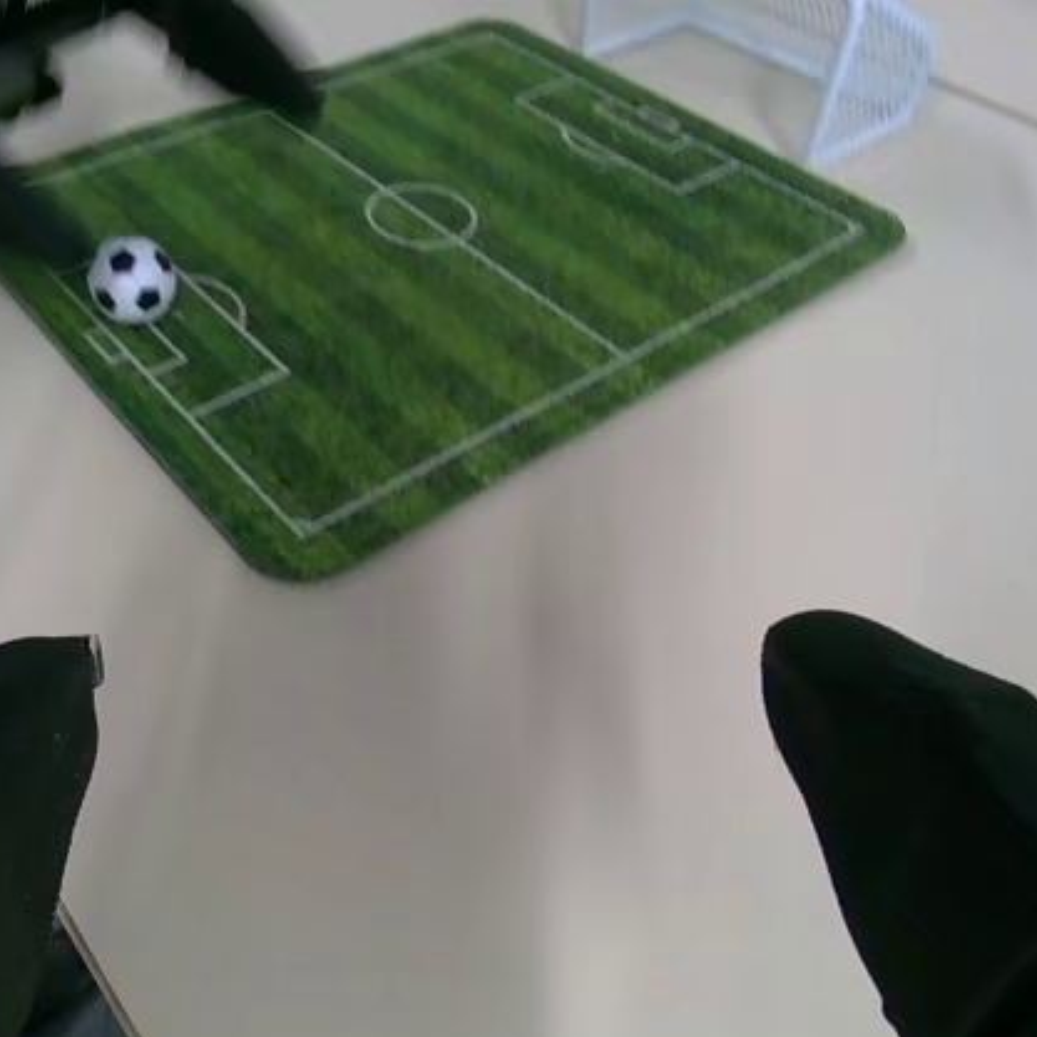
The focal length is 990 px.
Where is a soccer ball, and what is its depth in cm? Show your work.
Pixel: (130, 272)
Edges: (88, 281), (175, 281)
Apparent span = 175 − 88 = 87 px
Physical span ≈ 2.3 cm
Distance = focal length × physical span / apparent span = 990 × 2.3 / 87 = 26.2 cm
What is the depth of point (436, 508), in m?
0.23
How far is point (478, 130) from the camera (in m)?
0.34
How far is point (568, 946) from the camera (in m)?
0.17
